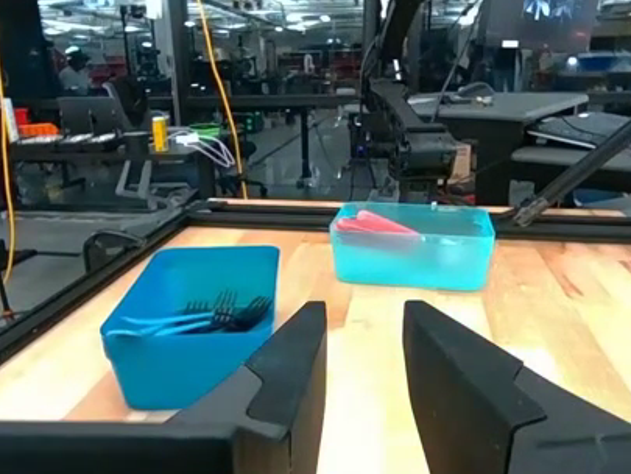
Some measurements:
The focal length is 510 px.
**Question:** I'm trying to figure out how much farther back the surface at <38, 300> is than the surface at <354, 448>. Any idea in meters? Round it.
**Answer:** Roughly 2.2 m.

**Question:** Compute the depth of the blue bin near <164, 368> in camera coordinates. Measure in meters. Round it.
**Answer:** Roughly 0.4 m.

**Question:** Please tell me whether the surface at <310, 159> or the surface at <502, 201> is farther from the camera.
**Answer:** The surface at <310, 159>.

**Question:** What distance separates the surface at <116, 300> from the camera in meters? Round it.
**Answer:** Roughly 0.6 m.

**Question:** what is distance of the surface at <3, 139> to the camera
Measure in meters. Round it.
**Answer:** Roughly 2.1 m.

